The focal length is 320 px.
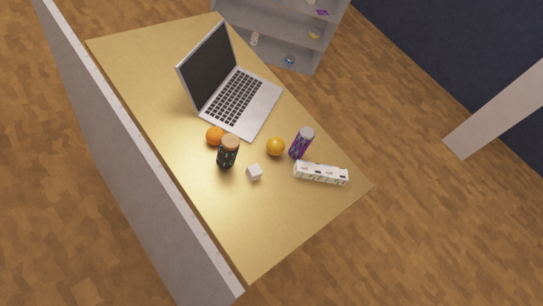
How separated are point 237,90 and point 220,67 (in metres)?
0.102

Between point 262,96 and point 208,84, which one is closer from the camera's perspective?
point 208,84

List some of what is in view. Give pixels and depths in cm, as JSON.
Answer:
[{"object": "can", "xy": [301, 142], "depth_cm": 103.4}, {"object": "jar", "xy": [228, 150], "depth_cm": 93.8}, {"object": "laptop", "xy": [225, 87], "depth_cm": 120.1}, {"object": "box", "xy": [320, 172], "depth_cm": 107.2}]

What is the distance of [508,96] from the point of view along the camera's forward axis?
210.9 cm

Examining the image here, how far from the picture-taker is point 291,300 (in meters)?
1.643

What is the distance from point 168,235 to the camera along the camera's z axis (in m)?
0.831

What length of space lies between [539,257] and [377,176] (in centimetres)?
125.3

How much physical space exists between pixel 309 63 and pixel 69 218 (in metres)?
2.030

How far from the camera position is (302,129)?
1024 mm

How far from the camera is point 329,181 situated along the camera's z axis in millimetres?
1096

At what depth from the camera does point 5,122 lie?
1.752 meters

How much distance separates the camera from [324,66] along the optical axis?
272.6 cm

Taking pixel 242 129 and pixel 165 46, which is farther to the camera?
pixel 165 46

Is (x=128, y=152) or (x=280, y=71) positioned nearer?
(x=128, y=152)

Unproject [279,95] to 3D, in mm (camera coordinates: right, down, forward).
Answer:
(30, -224, 1249)

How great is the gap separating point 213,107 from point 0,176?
1271 mm

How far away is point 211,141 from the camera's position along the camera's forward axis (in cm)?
102.9

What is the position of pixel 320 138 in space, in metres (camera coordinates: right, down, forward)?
(0.183, -0.054, 1.202)
